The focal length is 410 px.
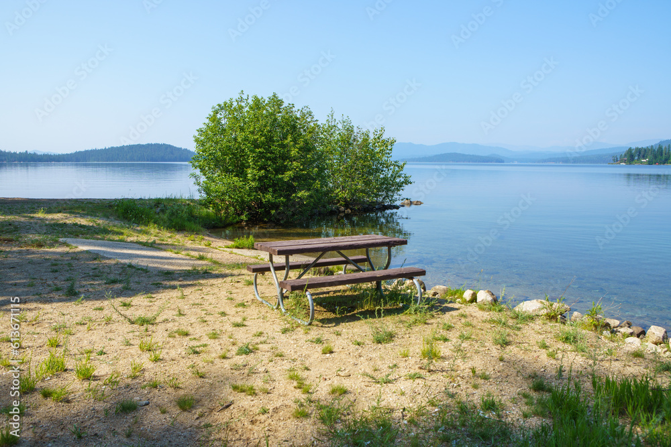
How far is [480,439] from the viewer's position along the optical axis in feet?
10.2

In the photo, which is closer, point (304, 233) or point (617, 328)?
point (617, 328)

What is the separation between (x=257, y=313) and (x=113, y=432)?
325 cm

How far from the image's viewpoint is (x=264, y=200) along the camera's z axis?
71.9 ft

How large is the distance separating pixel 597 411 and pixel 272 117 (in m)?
21.9

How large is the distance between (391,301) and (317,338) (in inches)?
80.8

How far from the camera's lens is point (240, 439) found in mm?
3102

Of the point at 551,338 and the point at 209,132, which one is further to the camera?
the point at 209,132

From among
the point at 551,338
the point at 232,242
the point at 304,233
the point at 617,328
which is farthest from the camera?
the point at 304,233

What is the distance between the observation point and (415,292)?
7852 millimetres

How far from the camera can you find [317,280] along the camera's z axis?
599cm

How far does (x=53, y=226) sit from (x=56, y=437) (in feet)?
39.1

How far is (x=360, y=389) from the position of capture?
389 cm

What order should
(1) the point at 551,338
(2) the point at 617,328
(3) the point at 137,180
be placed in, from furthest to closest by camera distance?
1. (3) the point at 137,180
2. (2) the point at 617,328
3. (1) the point at 551,338

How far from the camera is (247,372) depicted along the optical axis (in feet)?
13.8

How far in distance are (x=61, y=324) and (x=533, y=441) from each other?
5562 mm

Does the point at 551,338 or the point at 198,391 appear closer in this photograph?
the point at 198,391

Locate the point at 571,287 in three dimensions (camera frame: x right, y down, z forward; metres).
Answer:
(6.80, 1.86, 11.88)

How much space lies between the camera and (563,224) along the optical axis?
24.5m

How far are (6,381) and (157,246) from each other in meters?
8.69

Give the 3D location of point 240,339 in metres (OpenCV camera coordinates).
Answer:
(-1.19, 1.46, 5.18)

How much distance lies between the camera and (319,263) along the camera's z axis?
294 inches

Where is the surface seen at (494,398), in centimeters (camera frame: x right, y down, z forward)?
(144, 158, 373)
